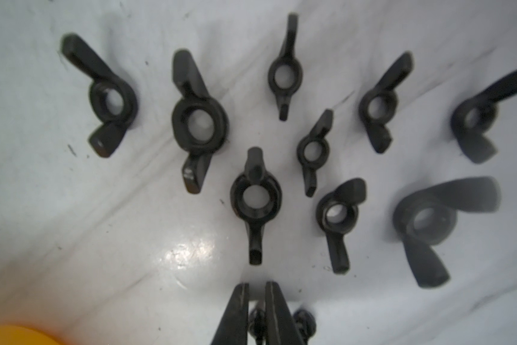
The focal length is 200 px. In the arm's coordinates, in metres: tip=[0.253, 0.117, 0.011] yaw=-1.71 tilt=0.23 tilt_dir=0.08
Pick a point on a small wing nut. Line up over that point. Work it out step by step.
Small wing nut: at (258, 319)
Going straight down, the gripper lands at: (260, 292)
Error right in the picture ≈ -0.001 m
Error up in the picture ≈ -0.013 m
Picture right, in the arm's axes = (cos(yaw), sin(yaw)) = (cos(-1.71), sin(-1.71)) = (-0.139, -0.990)
Picture up, in the arm's axes = (-sin(yaw), cos(yaw)) = (0.990, -0.139)
Move = error right × picture right + error up × picture up = -0.001 × (-0.139, -0.990) + (-0.013) × (0.990, -0.139) = (-0.013, 0.003) m
New position = tip + move = (0.253, 0.117) + (-0.013, 0.003) = (0.240, 0.120) m
Length of the move = √((-0.013)² + 0.003²) = 0.013 m
Lined up before the move (within 0.02 m)? 0.013 < 0.02, so yes
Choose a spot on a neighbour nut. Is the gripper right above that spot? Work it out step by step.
Neighbour nut: at (255, 235)
Going straight down, the gripper lands at: (260, 292)
Error right in the picture ≈ -0.002 m
Error up in the picture ≈ 0.035 m
Picture right, in the arm's axes = (cos(yaw), sin(yaw)) = (cos(-1.71), sin(-1.71)) = (-0.139, -0.990)
Picture up, in the arm's axes = (-sin(yaw), cos(yaw)) = (0.990, -0.139)
Move = error right × picture right + error up × picture up = -0.002 × (-0.139, -0.990) + 0.035 × (0.990, -0.139) = (0.035, -0.003) m
New position = tip + move = (0.253, 0.117) + (0.035, -0.003) = (0.288, 0.114) m
Length of the move = √(0.035² + (-0.003)²) = 0.035 m
Lined up (within 0.02 m)? 0.035 ≥ 0.02, so no
